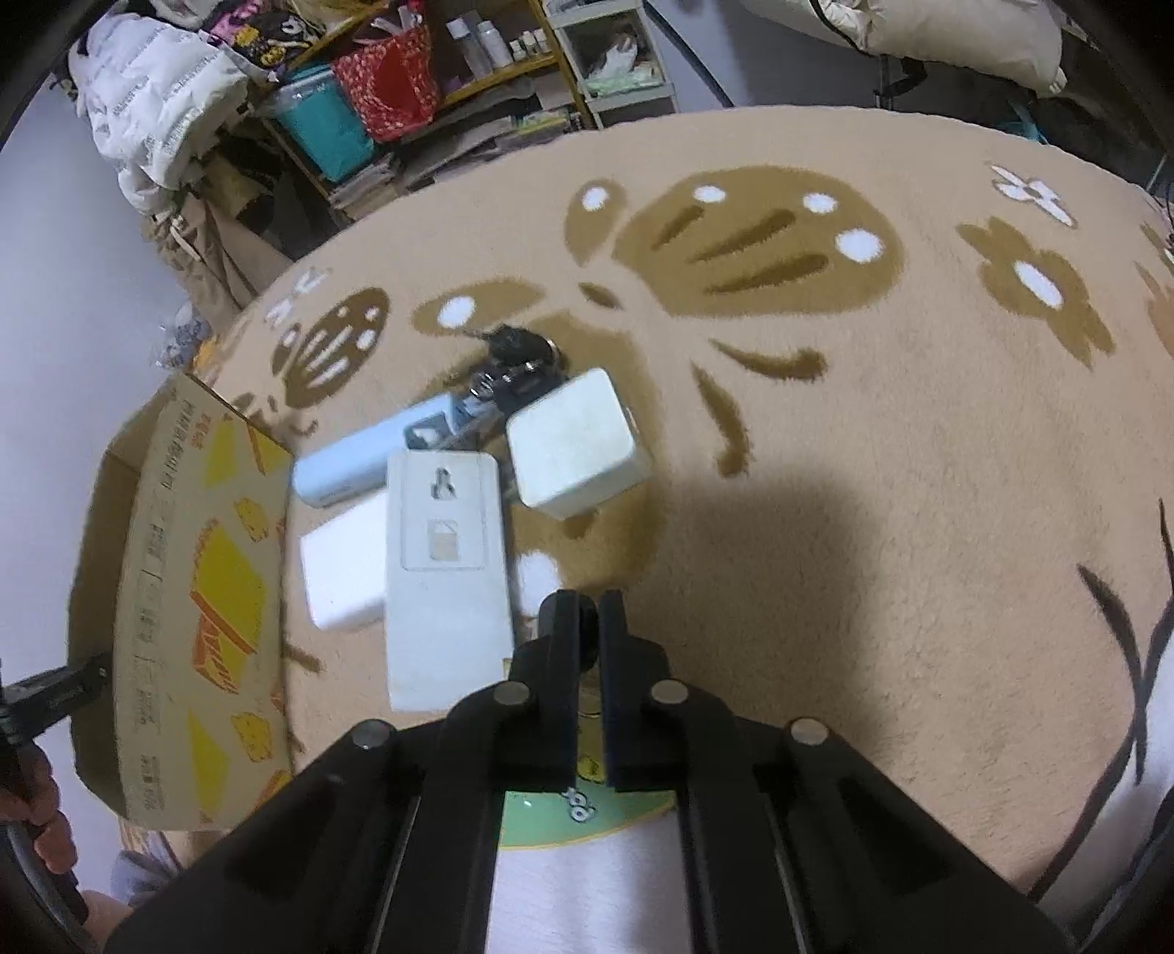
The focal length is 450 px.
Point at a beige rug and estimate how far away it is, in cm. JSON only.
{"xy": [881, 456], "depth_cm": 15.0}
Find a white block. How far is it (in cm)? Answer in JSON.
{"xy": [342, 573], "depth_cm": 18.6}
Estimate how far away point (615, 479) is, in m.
0.17
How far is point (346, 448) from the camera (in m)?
0.22
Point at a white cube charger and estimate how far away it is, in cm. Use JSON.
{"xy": [577, 448], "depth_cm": 17.5}
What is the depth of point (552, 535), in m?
0.19
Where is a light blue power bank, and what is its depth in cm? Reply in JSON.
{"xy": [353, 459], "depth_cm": 21.5}
